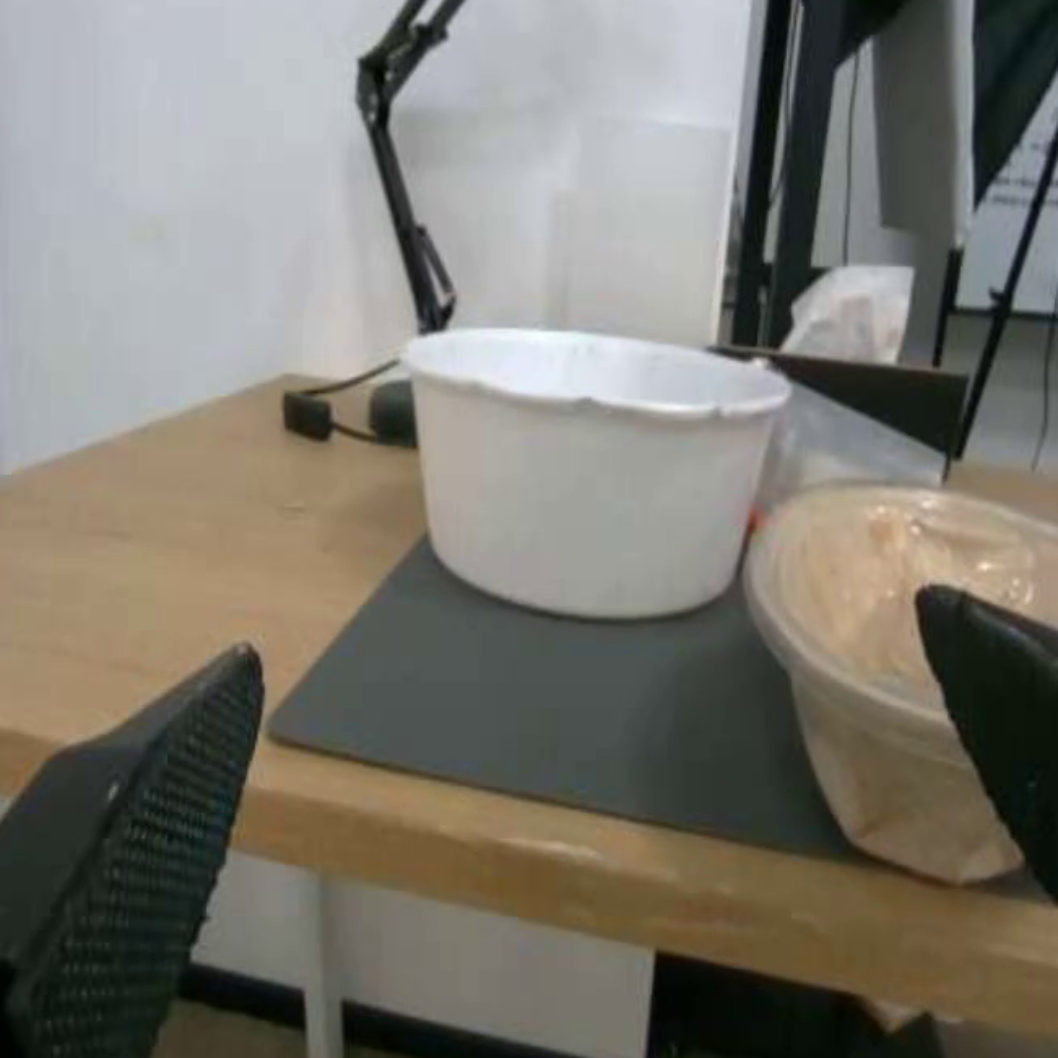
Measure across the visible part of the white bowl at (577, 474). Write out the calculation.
Real size ≈ 18.2 cm
Opposite edges: (421, 457), (753, 494)
Size in pixels = √((753 − 421)² + (494 − 457)²) = 334 px
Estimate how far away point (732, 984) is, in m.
1.22
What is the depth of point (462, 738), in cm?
32.3
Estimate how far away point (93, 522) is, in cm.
50.4
